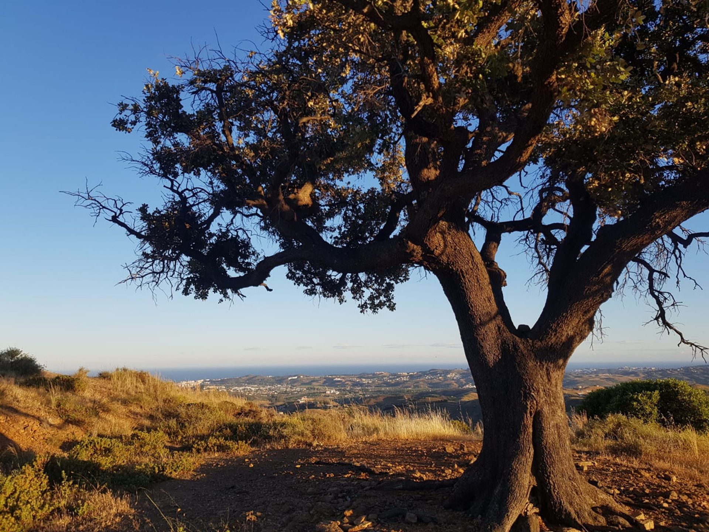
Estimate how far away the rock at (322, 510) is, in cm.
569.1
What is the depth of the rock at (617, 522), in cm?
516.0
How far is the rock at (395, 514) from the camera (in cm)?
541.4
